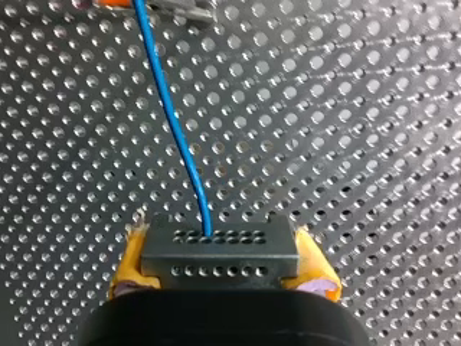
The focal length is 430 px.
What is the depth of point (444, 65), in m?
0.306
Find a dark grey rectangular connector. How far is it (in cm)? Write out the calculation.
Location: (241, 258)
Edge pixels: (143, 252), (296, 252)
Size in pixels = 296 - 143 = 153 px
Physical size ≈ 4.0 cm
Depth = focal length × physical size / size in pixels = 430 × 4.0 / 153 = 11.2 cm
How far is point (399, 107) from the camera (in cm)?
32.1
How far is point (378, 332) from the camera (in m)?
0.380
